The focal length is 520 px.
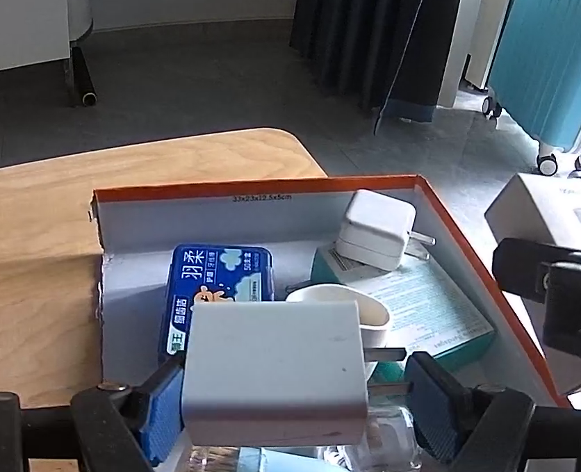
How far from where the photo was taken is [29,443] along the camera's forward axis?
0.086 metres

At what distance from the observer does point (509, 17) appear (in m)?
1.349

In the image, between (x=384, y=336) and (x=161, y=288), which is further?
(x=161, y=288)

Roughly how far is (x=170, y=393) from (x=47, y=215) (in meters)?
0.294

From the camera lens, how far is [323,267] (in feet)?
1.023

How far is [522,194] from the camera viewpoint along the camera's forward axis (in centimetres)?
16.5

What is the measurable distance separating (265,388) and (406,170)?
110.9 cm

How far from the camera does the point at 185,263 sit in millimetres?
291

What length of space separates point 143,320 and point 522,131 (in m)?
1.461

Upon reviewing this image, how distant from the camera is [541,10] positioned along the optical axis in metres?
1.200

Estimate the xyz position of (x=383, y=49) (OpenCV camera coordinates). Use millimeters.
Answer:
(231, -470, 1237)

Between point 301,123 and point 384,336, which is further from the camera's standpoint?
point 301,123

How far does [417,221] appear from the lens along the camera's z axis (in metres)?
0.352

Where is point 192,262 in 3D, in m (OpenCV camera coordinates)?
(-0.056, 0.015, 0.292)

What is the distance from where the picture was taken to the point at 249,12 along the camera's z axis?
161.1 centimetres

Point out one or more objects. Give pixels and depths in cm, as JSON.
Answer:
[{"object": "white charger", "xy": [275, 368], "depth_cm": 13.2}, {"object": "orange box", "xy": [473, 256], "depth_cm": 30.7}]

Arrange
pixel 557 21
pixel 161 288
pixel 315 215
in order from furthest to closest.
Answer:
pixel 557 21 → pixel 315 215 → pixel 161 288

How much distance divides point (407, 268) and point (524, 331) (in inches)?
3.22
